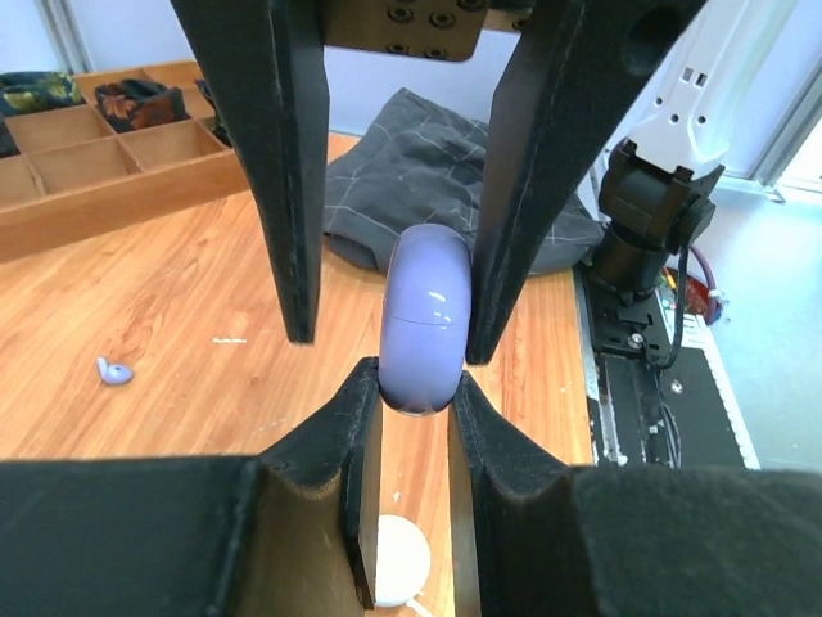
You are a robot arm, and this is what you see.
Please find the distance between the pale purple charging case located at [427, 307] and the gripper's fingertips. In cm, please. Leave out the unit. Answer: 4.4
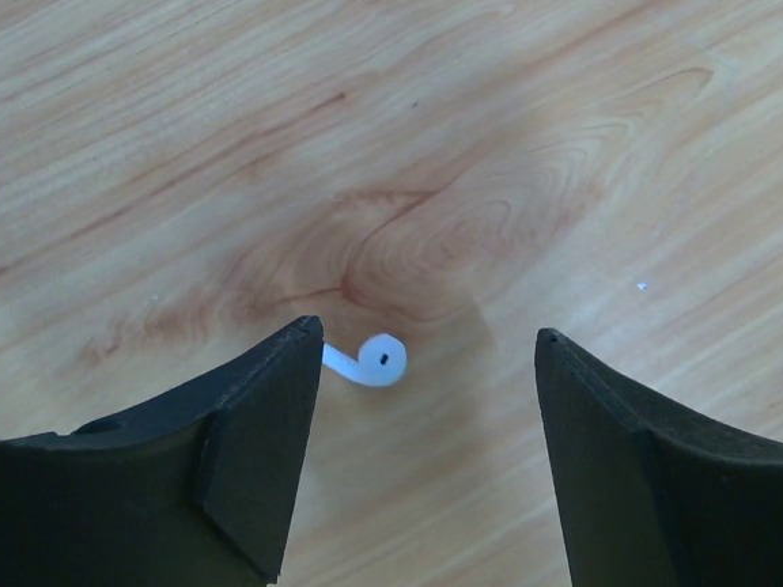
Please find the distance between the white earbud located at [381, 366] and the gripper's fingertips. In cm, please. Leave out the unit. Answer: 3.5
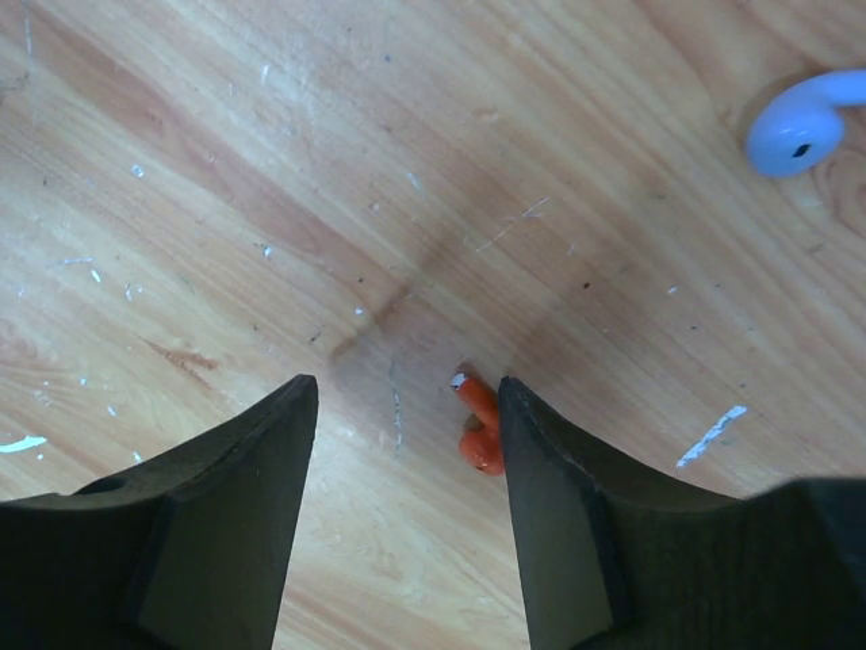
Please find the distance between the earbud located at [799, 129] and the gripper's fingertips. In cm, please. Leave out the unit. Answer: 10.7
